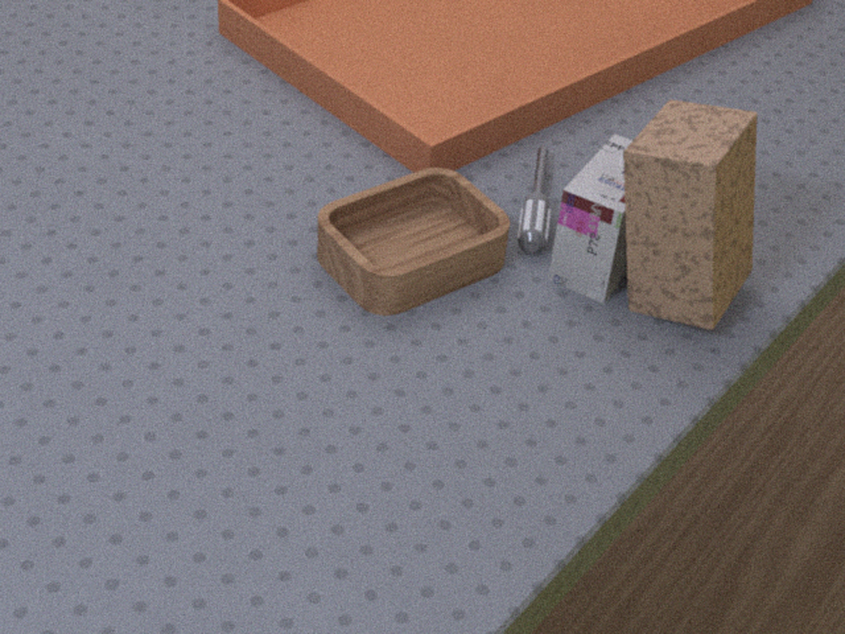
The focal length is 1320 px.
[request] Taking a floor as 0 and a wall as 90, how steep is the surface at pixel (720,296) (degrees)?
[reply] 78
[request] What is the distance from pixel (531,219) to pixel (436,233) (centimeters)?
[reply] 4.8
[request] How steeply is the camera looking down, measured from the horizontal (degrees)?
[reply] 41
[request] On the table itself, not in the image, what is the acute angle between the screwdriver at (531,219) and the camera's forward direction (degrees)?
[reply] 4
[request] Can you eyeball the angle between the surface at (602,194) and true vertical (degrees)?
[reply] 90
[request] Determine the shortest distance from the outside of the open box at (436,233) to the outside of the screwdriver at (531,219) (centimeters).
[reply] 0.8
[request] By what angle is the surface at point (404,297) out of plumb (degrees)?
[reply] 0
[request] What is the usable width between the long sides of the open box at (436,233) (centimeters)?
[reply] 5.3
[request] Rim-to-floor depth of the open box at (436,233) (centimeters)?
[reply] 1.9
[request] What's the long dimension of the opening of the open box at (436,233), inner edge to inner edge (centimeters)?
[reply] 7.4
